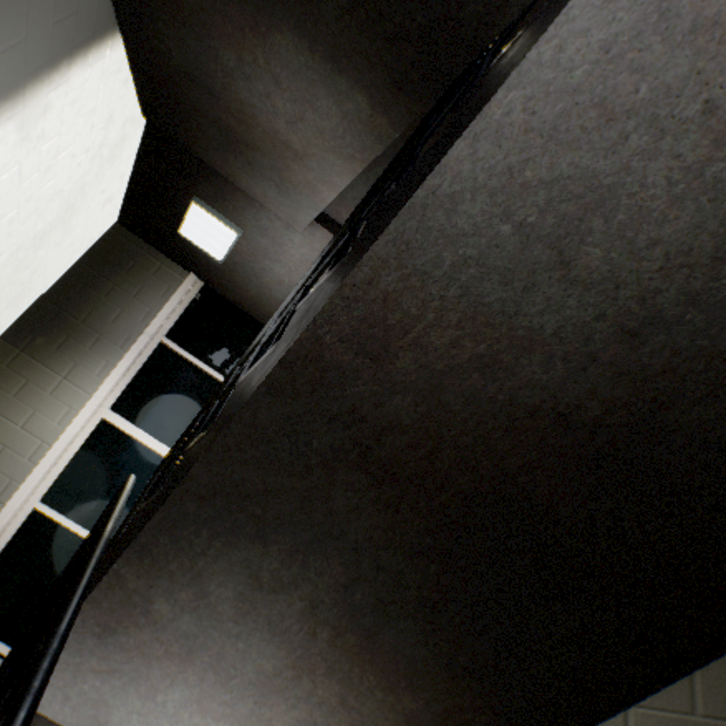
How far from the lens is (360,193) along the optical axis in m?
4.02

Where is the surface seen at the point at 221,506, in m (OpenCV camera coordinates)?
(-0.41, 0.40, 1.50)

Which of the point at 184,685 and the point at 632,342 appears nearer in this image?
the point at 632,342

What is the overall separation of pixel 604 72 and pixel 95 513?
14.5 feet

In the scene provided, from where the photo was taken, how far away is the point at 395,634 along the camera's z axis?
5.64 ft

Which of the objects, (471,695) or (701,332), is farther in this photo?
(471,695)

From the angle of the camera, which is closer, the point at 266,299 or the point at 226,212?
the point at 226,212

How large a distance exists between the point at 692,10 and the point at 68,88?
9.08ft

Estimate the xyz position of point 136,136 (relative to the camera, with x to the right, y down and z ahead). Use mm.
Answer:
(-1817, -1818, 3896)

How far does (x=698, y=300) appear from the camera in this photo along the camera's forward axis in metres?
1.21

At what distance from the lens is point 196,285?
17.5ft

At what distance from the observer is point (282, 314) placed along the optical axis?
2366mm

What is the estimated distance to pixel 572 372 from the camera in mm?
1296

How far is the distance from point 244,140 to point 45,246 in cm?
183

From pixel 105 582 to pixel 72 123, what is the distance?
2535mm

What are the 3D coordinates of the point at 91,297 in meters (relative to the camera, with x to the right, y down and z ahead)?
(-2.48, -0.60, 4.52)

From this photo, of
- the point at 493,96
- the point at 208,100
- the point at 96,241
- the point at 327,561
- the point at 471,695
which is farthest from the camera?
the point at 96,241

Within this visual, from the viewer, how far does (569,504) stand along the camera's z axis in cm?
147

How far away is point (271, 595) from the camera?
1662 mm

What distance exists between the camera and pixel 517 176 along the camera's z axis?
1.09m

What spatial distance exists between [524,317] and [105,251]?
461 centimetres

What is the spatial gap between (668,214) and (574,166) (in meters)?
0.22

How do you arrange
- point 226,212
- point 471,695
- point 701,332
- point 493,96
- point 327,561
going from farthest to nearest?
point 226,212
point 471,695
point 327,561
point 701,332
point 493,96
